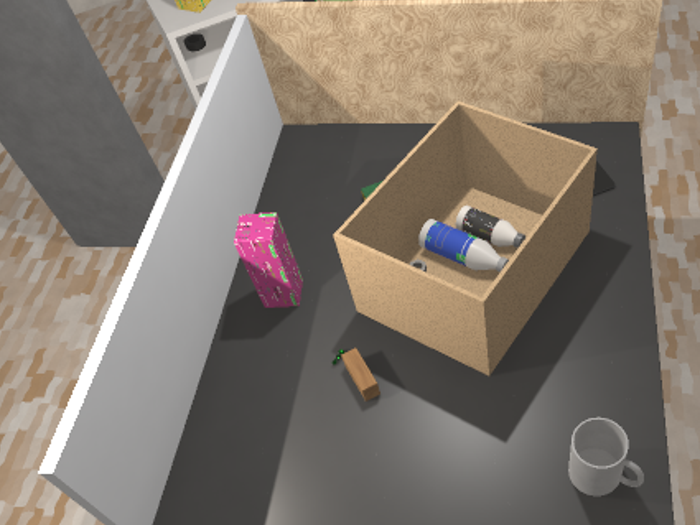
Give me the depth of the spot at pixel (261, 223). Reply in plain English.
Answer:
The spot at pixel (261, 223) sits about 139 cm away.
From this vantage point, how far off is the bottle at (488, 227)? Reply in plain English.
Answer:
147 cm or so.
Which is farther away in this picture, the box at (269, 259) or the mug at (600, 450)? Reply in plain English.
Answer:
The box.
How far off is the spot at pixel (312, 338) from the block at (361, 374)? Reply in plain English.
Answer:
16 cm
